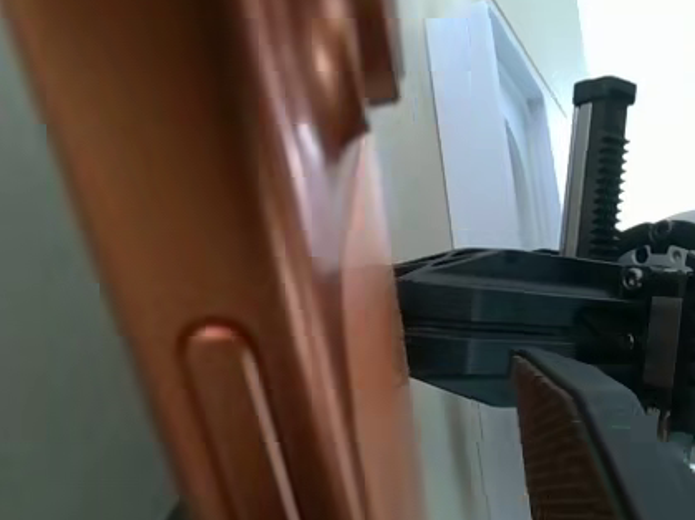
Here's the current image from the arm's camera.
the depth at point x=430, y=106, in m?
about 0.217 m
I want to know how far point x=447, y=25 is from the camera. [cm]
about 22.9 cm
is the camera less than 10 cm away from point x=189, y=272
yes
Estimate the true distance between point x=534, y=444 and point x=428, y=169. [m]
about 0.133 m
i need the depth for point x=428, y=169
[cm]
about 20.5 cm
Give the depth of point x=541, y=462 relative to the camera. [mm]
about 79 mm
